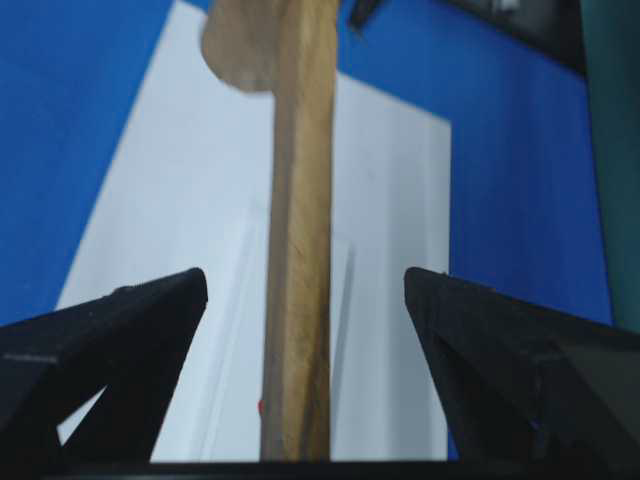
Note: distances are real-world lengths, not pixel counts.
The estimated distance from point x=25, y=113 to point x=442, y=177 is 0.289 m.
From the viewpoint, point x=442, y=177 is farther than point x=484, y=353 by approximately 0.386 m.
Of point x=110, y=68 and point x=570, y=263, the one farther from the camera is point x=570, y=263.
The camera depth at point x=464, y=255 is 0.461 m.
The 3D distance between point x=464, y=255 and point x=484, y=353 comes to 0.365 m.
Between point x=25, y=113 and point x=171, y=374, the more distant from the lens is point x=25, y=113.
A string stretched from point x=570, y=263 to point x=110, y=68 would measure 0.362 m.
